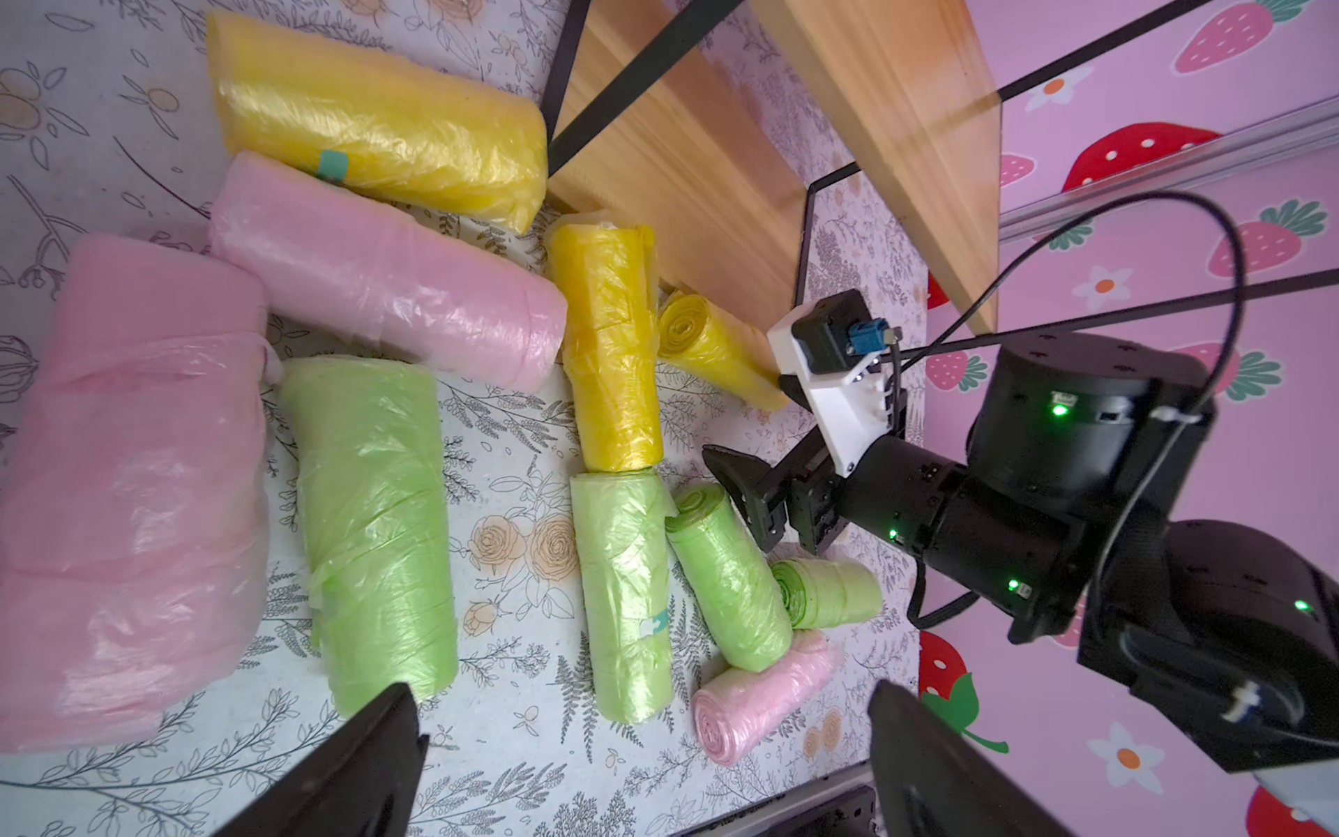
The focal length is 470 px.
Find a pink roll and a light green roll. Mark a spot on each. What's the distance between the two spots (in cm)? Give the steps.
Pink roll: pixel (356, 271), depth ≈ 18.9 cm
Light green roll: pixel (621, 503), depth ≈ 27.3 cm
Gap across the image ≈ 14.2 cm
Depth gap = 27.3 − 18.9 = 8.4 cm
Total distance = √(gap across the image² + depth gap²) = √(14.2² + 8.4²) = 16.5 cm
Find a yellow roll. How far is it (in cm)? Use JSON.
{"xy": [415, 134], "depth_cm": 20.8}
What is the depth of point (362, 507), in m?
0.185
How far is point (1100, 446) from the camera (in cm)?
18.6
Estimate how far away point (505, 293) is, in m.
0.226
